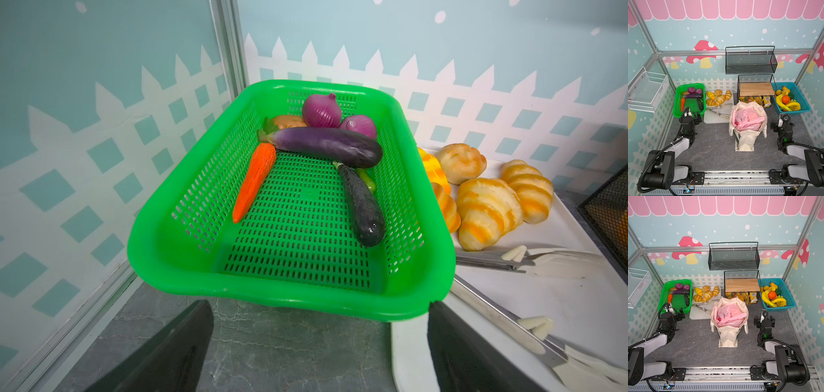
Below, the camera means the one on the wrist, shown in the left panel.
Should the TCP slide left or right to align with the eggplant located at column 326, row 146? Answer in a sentence.
To reach the eggplant located at column 326, row 146, the hand has to go right.

Which way to the green basket located at column 160, row 244 from the tool tip, left or right? Answer in a sentence.
Measured against the claw, the green basket located at column 160, row 244 lies left.

